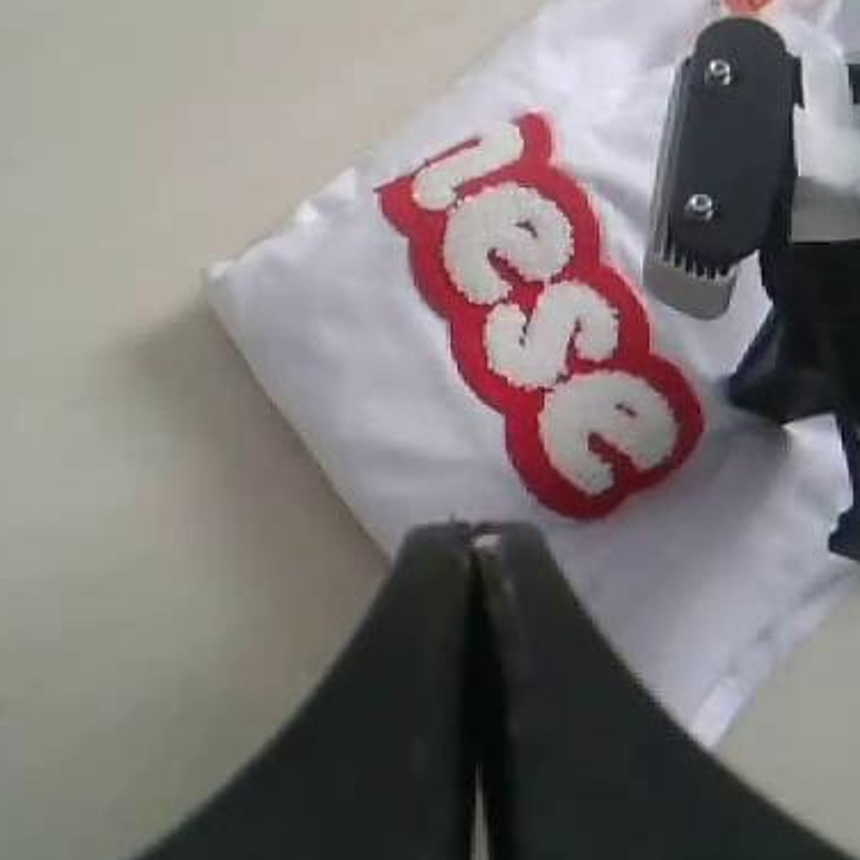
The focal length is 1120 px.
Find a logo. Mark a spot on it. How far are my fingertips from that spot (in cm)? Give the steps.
Where the fingertips would meet: at (475, 608), depth ≈ 12.0 cm
Logo: at (506, 261), depth ≈ 39.9 cm
Ahead = object depth − fingertip depth = 39.9 − 12.0 = 27.9 cm
Right of the fingertips ≈ 1.5 cm
Down from the fingertips ≈ -4.8 cm
Distance = √(ahead² + right² + down²) = √(27.9² + 1.5² + (-4.8)²) = 28.3 cm
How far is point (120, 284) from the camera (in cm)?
42.0
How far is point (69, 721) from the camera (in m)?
0.363
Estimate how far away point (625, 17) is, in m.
0.469
